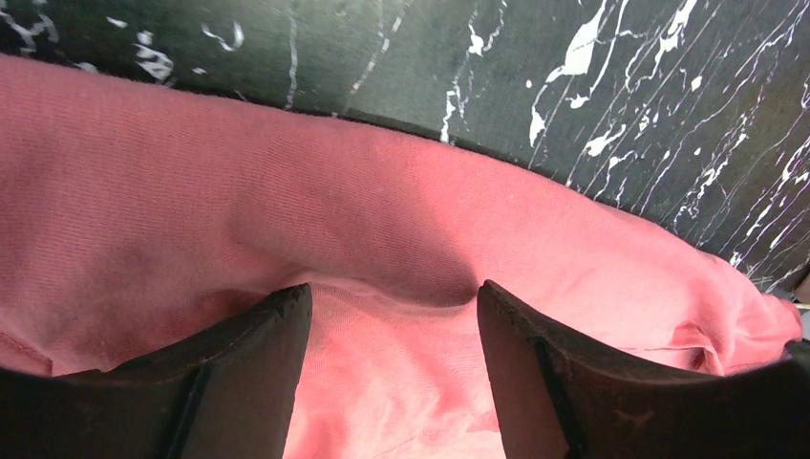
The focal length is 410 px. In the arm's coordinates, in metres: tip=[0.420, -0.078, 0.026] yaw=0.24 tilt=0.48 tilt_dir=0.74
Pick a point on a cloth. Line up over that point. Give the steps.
Cloth: pixel (189, 201)
Where the gripper would land: (390, 282)
Offset right in the image: about -0.054 m
Offset up in the image: about 0.048 m
Image right, in the arm's axes = (cos(yaw), sin(yaw)) = (cos(0.24), sin(0.24)) = (0.971, 0.238)
Image up, in the arm's axes = (-sin(yaw), cos(yaw)) = (-0.238, 0.971)
Move = offset right * image right + offset up * image up = -0.054 * (0.971, 0.238) + 0.048 * (-0.238, 0.971) = (-0.064, 0.034) m
New position = tip + move = (0.420, -0.078) + (-0.064, 0.034) = (0.356, -0.044) m
Length of the move = sqrt((-0.064)^2 + 0.034^2) = 0.072 m
Lined up before the move (within 0.02 m)? 0.072 >= 0.02, so no
